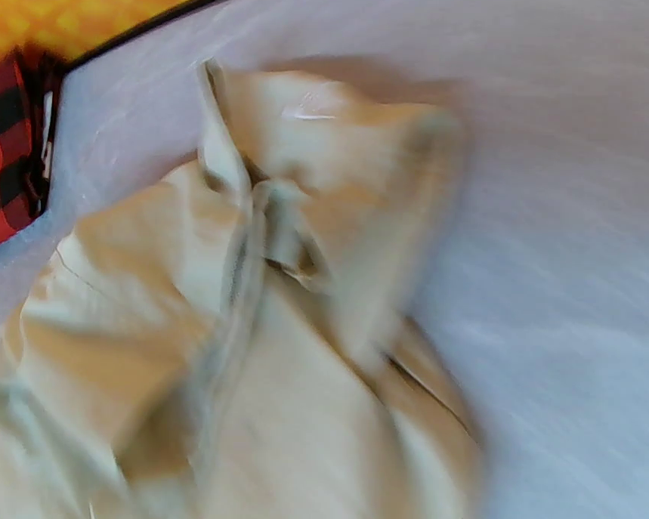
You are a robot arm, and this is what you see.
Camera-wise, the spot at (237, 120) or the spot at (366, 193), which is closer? The spot at (366, 193).
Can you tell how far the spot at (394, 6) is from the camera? 260 mm.
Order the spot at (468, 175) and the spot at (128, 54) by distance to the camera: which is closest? The spot at (468, 175).
